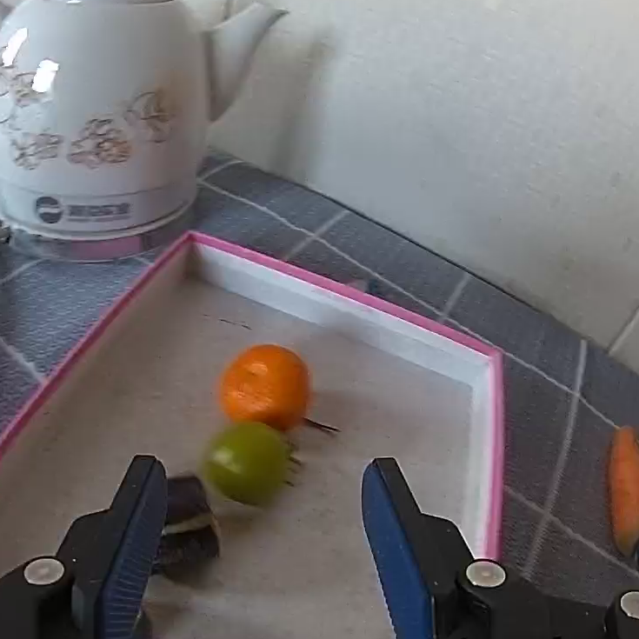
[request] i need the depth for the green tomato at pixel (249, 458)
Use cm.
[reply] 19.7 centimeters
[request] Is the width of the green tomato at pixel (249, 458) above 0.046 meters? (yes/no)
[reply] No
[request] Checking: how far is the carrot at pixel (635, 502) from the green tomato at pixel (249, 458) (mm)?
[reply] 207 millimeters
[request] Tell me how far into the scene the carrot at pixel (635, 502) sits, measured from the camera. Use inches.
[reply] 8.7 inches
